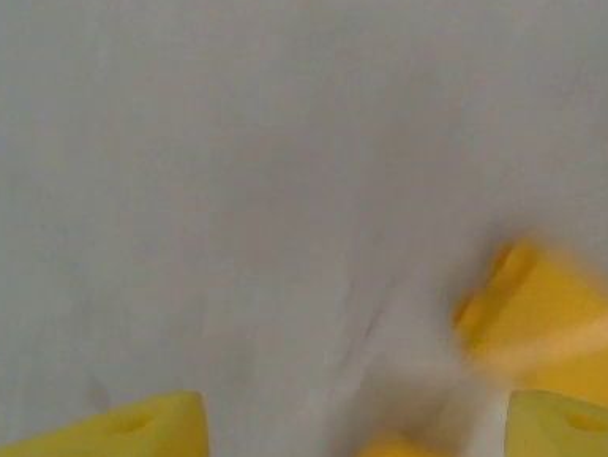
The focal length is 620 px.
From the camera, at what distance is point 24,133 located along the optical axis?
0.149 metres

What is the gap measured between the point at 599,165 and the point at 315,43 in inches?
2.87

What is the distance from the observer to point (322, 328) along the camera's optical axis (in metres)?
0.157

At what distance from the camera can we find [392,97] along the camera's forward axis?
14.1 cm

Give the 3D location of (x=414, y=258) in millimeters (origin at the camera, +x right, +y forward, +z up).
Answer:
(27, 151, -7)

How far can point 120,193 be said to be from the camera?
0.151 meters

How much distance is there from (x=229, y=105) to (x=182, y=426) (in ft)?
0.265

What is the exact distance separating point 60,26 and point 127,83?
0.063ft

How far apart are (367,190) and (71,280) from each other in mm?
76

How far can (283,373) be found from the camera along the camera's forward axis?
16.1cm

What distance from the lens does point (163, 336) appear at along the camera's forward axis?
0.525 ft

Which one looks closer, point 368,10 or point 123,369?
point 368,10

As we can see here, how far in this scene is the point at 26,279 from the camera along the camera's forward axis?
158 mm

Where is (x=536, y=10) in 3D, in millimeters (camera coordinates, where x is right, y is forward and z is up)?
(52, 133, 49)

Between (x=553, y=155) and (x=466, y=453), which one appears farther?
(x=466, y=453)

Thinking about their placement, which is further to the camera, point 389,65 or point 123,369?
point 123,369

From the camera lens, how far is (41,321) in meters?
0.161

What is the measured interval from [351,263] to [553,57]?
68 mm

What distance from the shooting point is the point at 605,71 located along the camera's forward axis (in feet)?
0.445

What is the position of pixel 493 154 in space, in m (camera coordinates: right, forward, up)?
(0.045, 0.143, 0.018)
